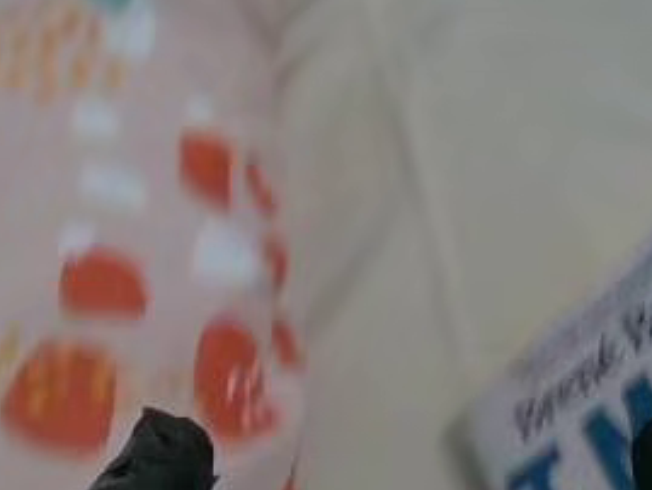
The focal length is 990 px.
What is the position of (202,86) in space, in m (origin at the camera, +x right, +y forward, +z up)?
(-0.046, 0.374, 0.058)

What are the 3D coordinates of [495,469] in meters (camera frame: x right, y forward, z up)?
(0.059, 0.340, -0.078)

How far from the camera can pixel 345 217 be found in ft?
1.53

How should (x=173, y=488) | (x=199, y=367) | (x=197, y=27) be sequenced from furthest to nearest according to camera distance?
1. (x=197, y=27)
2. (x=199, y=367)
3. (x=173, y=488)

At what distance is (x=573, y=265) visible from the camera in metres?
0.42

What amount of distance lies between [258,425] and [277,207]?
124 millimetres

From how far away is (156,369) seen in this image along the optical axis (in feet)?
0.85

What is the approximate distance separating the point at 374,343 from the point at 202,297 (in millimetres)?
131

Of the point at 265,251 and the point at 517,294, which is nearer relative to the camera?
the point at 265,251

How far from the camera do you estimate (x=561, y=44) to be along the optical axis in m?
0.55

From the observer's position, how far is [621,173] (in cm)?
46.3

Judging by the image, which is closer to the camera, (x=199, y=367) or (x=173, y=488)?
(x=173, y=488)

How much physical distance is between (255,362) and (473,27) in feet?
1.09

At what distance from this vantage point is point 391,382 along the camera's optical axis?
38.8 cm

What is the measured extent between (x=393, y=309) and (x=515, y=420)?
0.290 ft

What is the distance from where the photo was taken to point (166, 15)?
15.33 inches

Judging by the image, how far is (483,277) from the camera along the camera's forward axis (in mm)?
423

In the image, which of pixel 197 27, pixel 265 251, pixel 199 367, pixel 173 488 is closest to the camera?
pixel 173 488

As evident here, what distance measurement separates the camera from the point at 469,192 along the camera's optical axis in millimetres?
467

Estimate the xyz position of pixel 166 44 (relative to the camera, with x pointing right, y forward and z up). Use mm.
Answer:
(-59, 377, 73)

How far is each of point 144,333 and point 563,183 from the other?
257 mm

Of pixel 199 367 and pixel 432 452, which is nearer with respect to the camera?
pixel 199 367
